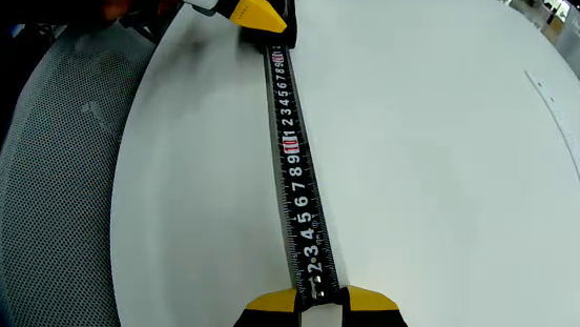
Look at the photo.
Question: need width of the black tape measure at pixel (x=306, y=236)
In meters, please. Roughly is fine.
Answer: That'd be about 0.02 m.

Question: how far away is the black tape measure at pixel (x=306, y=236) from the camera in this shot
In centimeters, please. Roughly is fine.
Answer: I'd estimate 12 cm.

